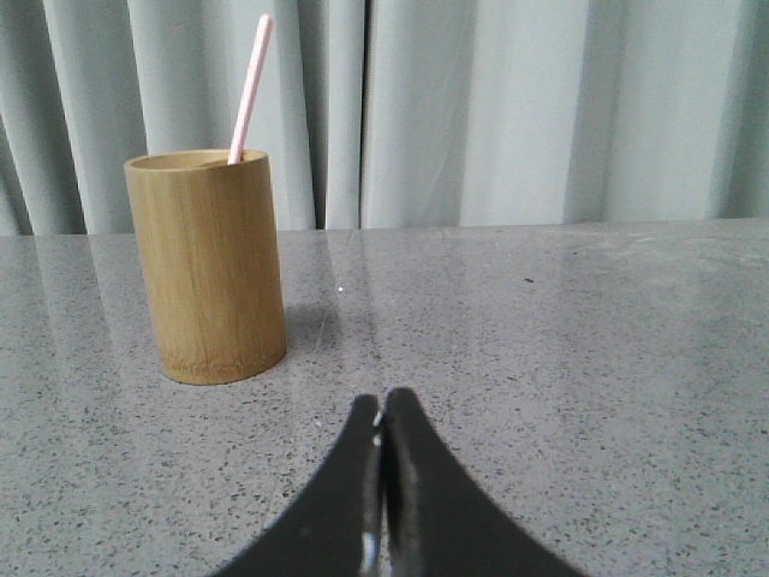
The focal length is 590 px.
Q1. I'd like to know the width of the yellow-brown bamboo cylinder. Answer in millimeters.
A1. 76 millimetres

Q2. i need the depth for the pale pink chopstick
Answer in millimeters.
A2. 383 millimetres

Q3. Tell me how long the yellow-brown bamboo cylinder is, end to end. Answer in millimeters.
A3. 148 millimetres

